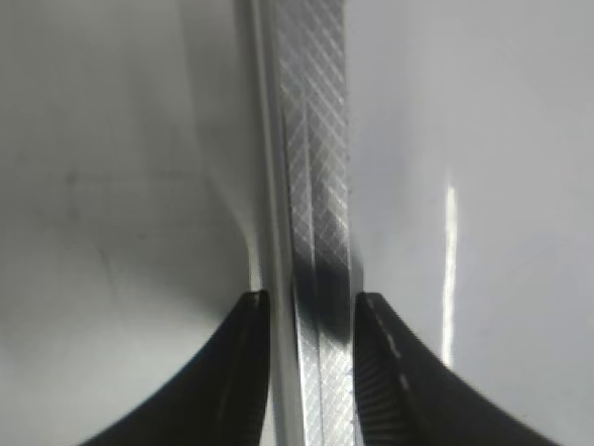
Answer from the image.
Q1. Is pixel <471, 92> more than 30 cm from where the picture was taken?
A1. no

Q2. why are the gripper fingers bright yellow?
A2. They're black, not yellow.

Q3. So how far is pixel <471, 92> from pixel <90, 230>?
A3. It's about 9.6 cm.

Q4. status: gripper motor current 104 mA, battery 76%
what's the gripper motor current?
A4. The gripper motor current is 104 mA.

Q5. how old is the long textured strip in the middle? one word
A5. Unknown

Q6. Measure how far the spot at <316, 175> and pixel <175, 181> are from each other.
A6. Looks like 3.3 cm.

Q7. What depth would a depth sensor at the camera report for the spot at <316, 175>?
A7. 11.0 cm.

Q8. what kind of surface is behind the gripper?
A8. A plain, smooth grey surface

